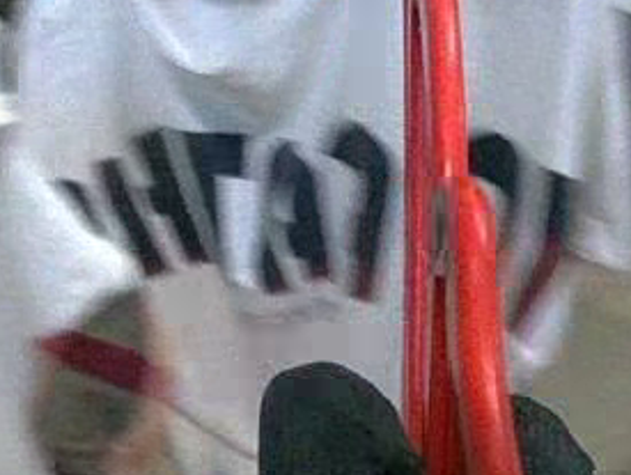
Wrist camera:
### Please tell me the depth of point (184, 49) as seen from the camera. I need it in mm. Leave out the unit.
507

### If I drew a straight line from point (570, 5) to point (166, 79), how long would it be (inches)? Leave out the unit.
8.5

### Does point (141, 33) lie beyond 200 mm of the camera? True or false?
true

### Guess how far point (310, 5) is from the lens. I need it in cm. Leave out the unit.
48.1

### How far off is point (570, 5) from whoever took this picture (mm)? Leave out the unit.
443

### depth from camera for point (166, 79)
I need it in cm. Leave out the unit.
52.1

